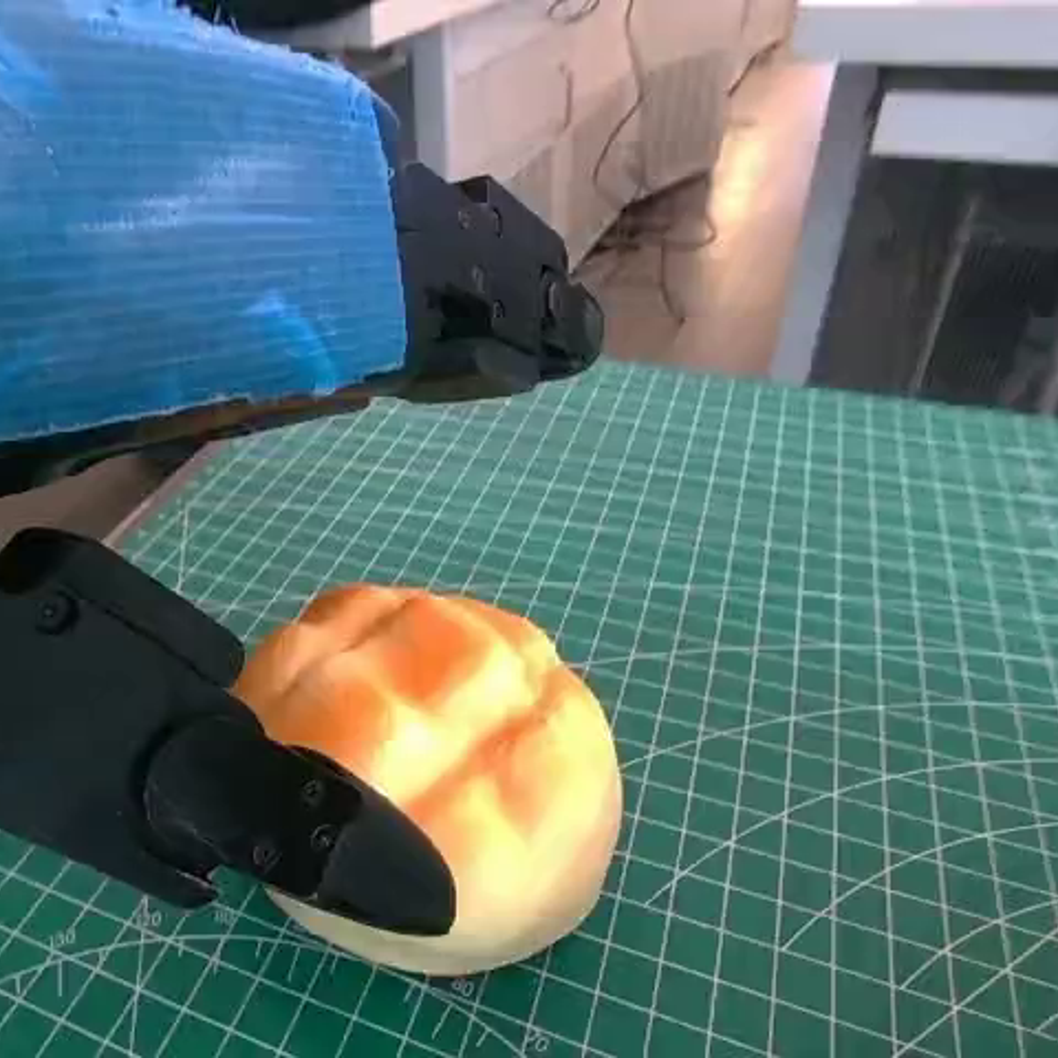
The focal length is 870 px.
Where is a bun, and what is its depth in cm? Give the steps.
Pixel: (463, 739)
Opposite edges: (405, 588), (467, 976)
Apparent size = √((467 − 405)² + (976 − 588)²) = 393 px
Actual size ≈ 6.8 cm
Distance = focal length × actual size ÷ apparent size = 870 × 6.8 ÷ 393 = 15.1 cm
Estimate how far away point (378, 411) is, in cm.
31.9
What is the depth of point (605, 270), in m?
2.29
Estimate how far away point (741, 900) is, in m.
0.16
